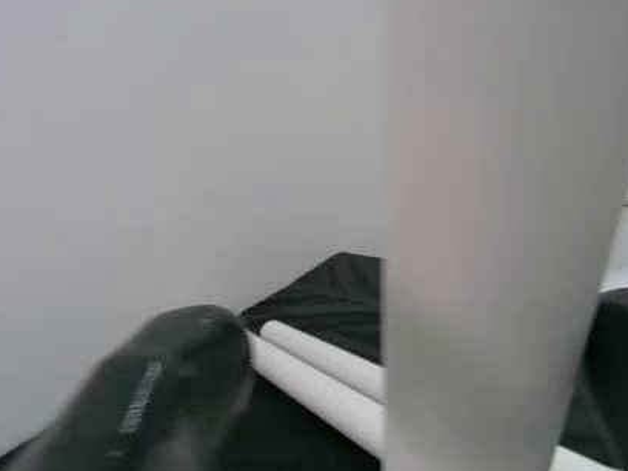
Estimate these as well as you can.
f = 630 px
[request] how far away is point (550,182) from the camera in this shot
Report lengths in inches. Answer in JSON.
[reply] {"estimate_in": 2.6}
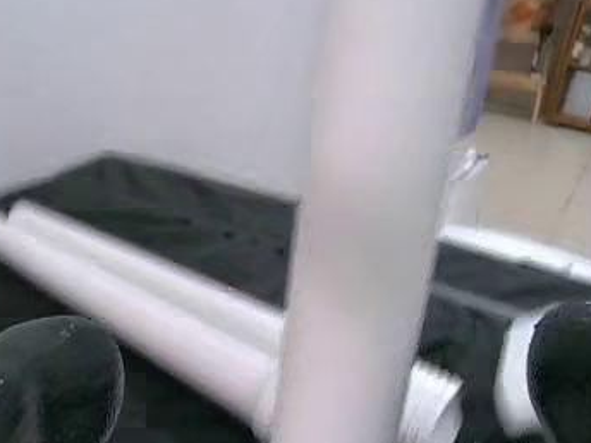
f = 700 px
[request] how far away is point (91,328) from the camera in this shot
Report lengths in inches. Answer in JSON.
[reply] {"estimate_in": 3.8}
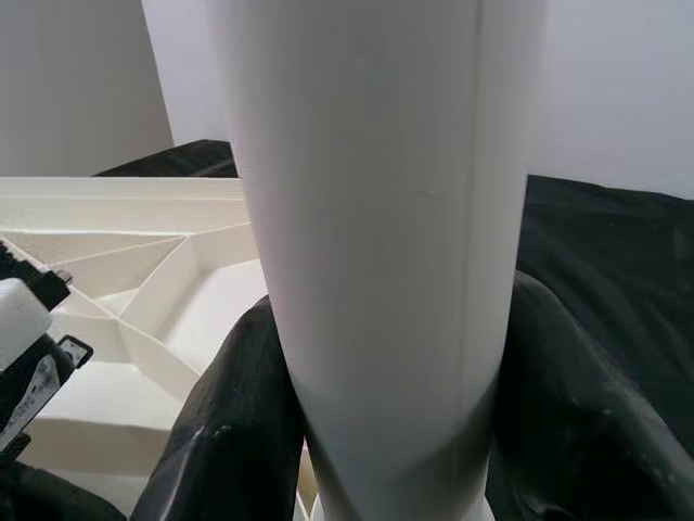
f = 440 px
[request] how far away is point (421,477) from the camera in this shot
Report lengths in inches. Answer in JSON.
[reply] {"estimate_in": 2.6}
